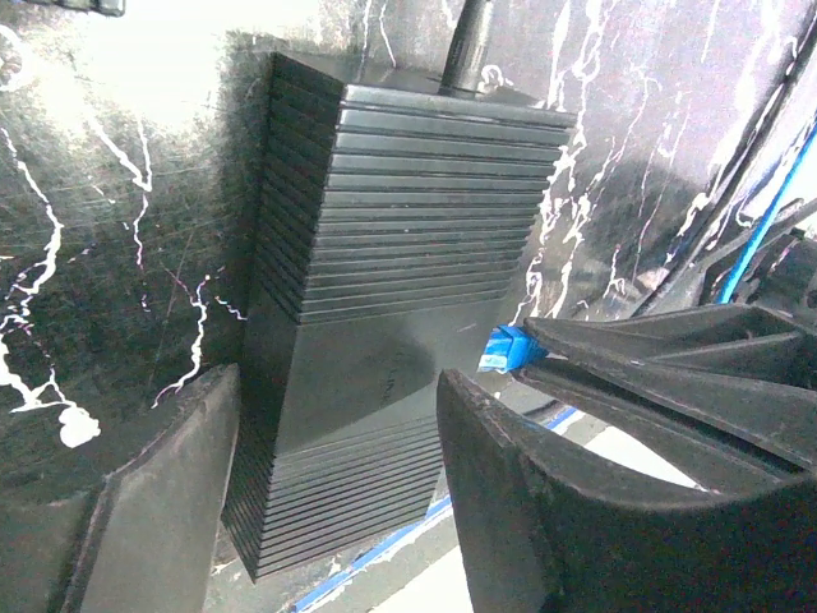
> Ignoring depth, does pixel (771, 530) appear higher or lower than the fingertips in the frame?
Lower.
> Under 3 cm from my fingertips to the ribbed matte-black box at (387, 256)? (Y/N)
N.
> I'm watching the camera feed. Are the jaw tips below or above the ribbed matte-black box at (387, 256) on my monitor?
Below.
